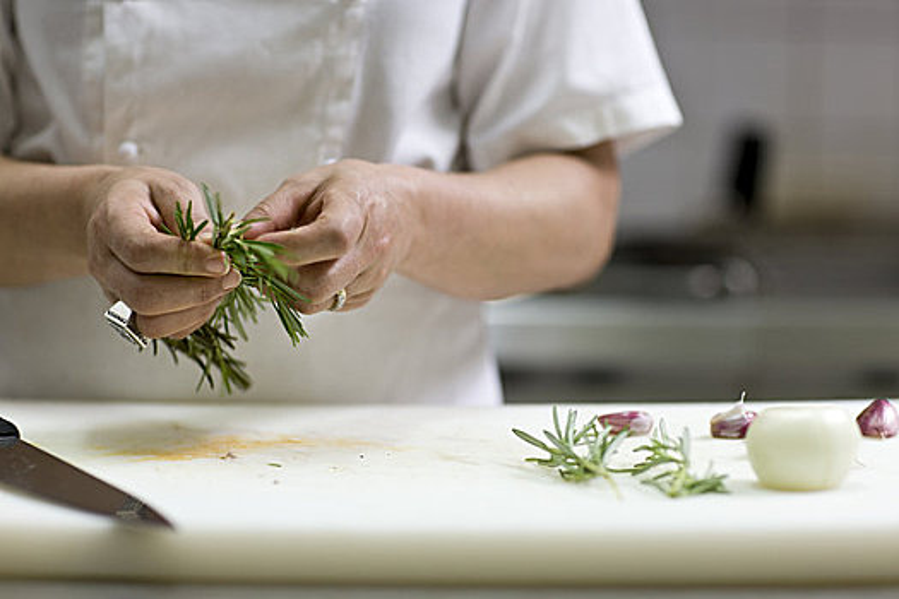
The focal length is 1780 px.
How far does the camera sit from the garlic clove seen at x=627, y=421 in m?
approximately 1.2 meters

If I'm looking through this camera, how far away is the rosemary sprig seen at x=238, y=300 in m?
approximately 1.3 meters

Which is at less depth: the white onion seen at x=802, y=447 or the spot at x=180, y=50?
the white onion seen at x=802, y=447

